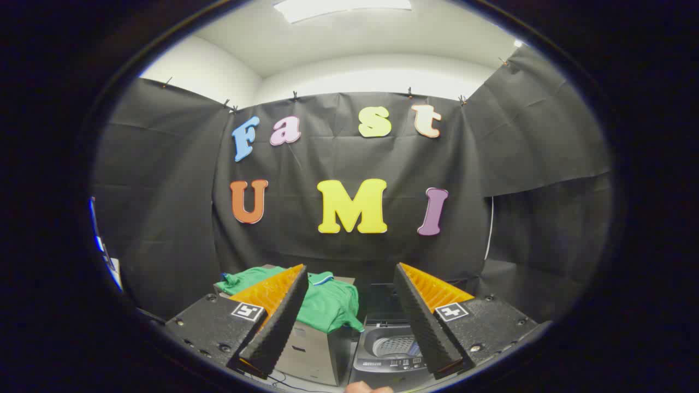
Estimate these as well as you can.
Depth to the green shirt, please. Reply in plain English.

Around 14.8 inches.

